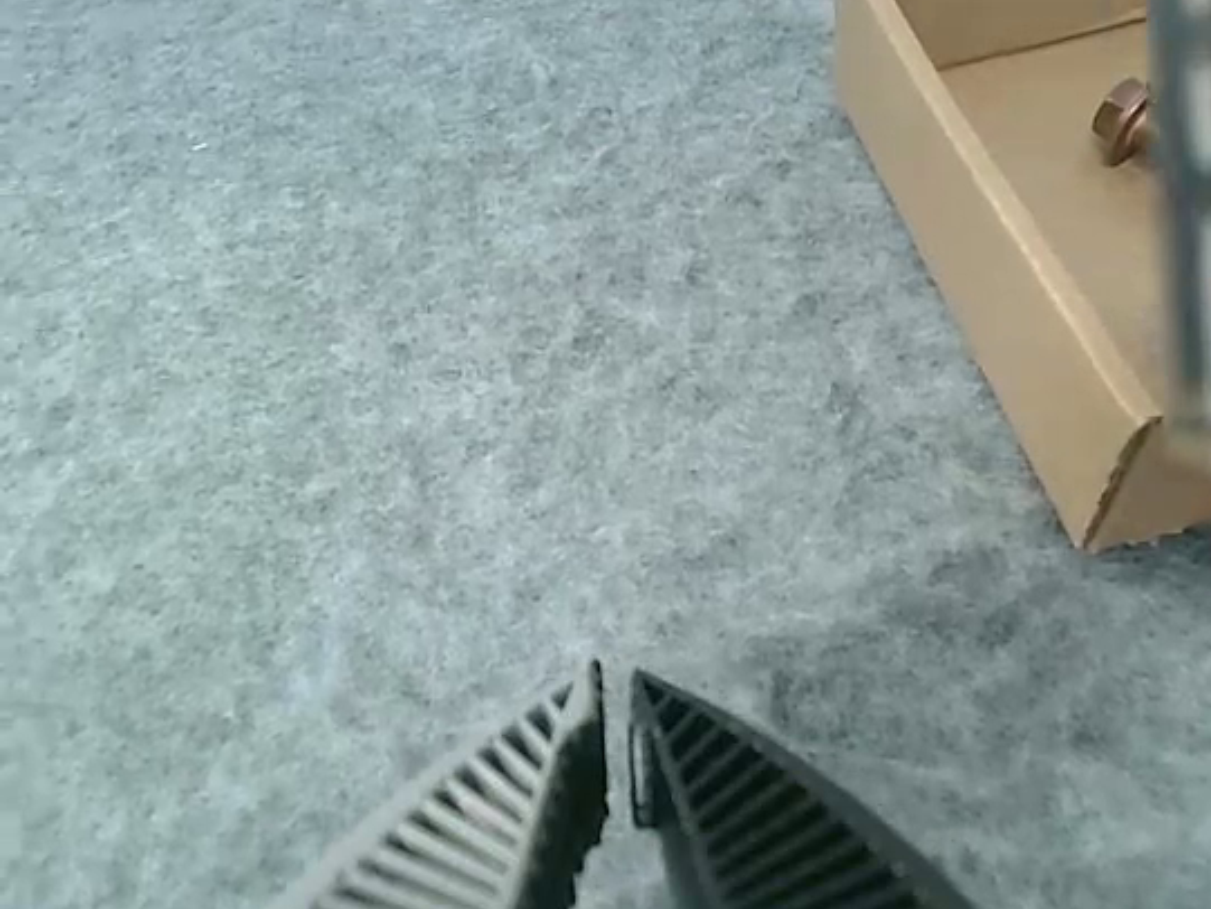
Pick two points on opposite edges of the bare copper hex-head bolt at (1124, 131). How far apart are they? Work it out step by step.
Physical span ≈ 1.6 cm
Edge pixels: (1118, 84), (1128, 158)
Apparent span = √((1128 − 1118)² + (158 − 84)²) = 75 px
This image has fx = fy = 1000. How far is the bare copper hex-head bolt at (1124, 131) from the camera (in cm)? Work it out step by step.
Distance = focal length × physical span ÷ apparent span = 1000 × 1.6 ÷ 75 = 21.3 cm
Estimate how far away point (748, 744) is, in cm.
11.1
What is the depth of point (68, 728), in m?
0.185
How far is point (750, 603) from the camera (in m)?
0.182
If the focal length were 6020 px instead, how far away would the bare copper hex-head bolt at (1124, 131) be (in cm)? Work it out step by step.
Distance = focal length × physical span ÷ apparent span = 6020 × 1.6 ÷ 75 = 128.4 cm
